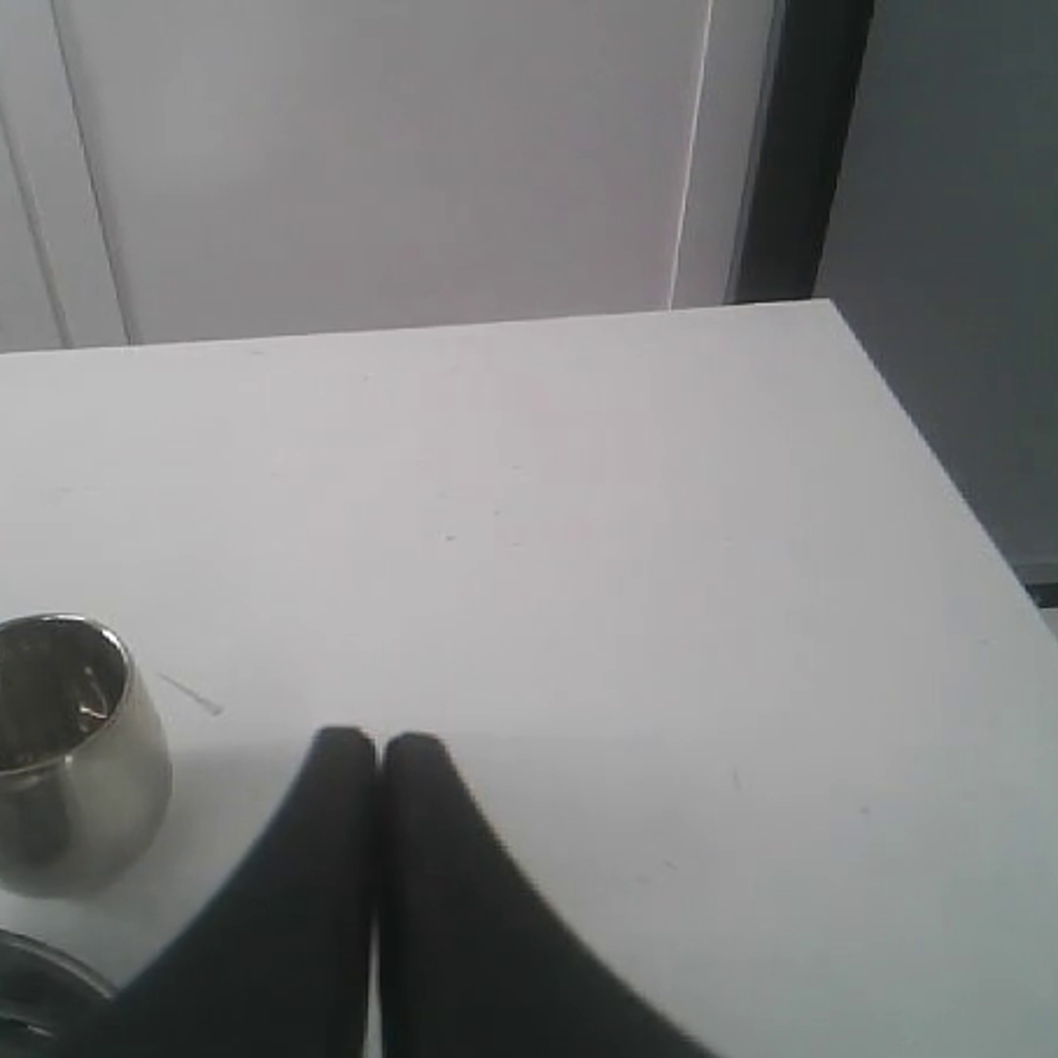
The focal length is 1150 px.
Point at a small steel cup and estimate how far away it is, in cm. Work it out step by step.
Location: (43, 735)
Opposite edges: (3, 623), (91, 888)
Size in the image = sqrt((91 - 3)**2 + (888 - 623)**2) = 279 px
Physical size ~ 9.5 cm
Distance from the camera = focal length * physical size / size in the image = 1150 * 9.5 / 279 = 39.2 cm
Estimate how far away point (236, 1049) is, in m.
0.064
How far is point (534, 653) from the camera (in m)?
0.482
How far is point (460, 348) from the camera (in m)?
0.679
